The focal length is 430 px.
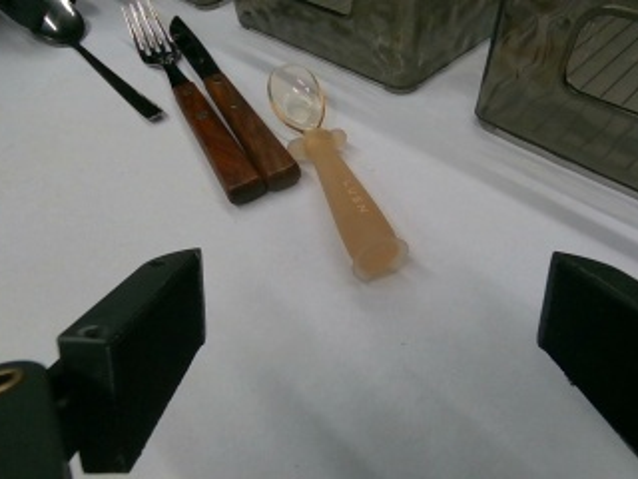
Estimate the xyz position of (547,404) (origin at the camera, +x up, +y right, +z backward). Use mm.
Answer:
(-48, 66, -123)

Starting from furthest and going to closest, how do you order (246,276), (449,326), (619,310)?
1. (246,276)
2. (449,326)
3. (619,310)

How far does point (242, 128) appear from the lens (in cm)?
20.5

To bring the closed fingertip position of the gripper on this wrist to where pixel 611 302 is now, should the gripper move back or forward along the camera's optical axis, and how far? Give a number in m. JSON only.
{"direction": "back", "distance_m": 0.038}

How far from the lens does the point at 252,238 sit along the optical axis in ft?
0.573

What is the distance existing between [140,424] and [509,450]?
97 millimetres

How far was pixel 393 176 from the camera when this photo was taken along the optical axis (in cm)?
19.0

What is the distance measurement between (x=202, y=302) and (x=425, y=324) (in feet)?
0.262

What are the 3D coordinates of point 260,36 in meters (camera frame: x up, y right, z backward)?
(0.134, -0.039, -0.286)

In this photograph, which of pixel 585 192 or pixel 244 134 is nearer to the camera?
pixel 585 192

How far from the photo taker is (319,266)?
16.3 centimetres

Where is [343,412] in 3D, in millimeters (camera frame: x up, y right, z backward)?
(-51, 7, -128)

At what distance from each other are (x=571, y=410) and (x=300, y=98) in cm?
18.4

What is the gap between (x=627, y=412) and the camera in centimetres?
7.2

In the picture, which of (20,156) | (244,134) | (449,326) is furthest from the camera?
(20,156)

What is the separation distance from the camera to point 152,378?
0.073m

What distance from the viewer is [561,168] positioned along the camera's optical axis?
0.183m

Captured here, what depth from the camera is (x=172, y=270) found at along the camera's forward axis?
83mm

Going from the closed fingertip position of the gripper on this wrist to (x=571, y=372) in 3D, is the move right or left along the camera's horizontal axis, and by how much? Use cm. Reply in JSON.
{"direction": "right", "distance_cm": 3.9}

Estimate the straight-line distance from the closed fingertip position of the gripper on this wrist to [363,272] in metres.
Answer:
0.042

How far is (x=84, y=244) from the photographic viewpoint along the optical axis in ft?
0.596

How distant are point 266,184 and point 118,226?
66 mm

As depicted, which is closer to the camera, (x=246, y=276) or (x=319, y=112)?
(x=246, y=276)

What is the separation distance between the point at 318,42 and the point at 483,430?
8.56 inches

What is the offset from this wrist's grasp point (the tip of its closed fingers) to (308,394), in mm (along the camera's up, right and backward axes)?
(-39, -15, -20)

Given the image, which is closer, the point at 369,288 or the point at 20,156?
the point at 369,288

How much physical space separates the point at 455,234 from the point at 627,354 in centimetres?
9.7
